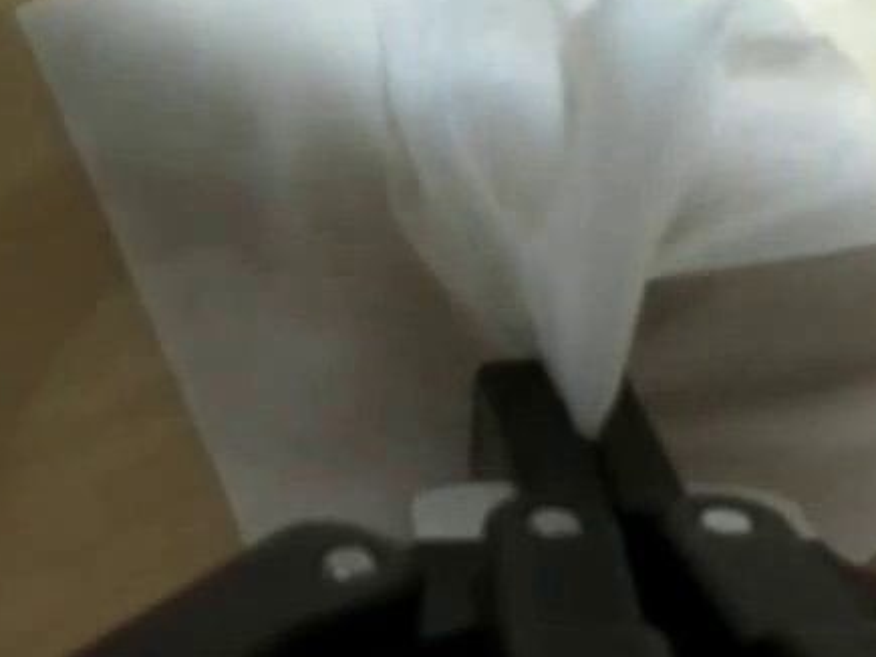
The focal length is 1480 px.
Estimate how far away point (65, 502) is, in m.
0.184
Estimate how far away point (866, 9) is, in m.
0.165
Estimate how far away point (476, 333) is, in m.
0.166
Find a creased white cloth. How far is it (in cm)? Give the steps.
Position in the image: (464, 150)
Edge pixels: (184, 392), (867, 94)
Apparent size = √((867 − 184)² + (392 − 94)²) = 745 px
True size ≈ 8.5 cm
Depth = focal length × true size ÷ apparent size = 1480 × 8.5 ÷ 745 = 16.9 cm
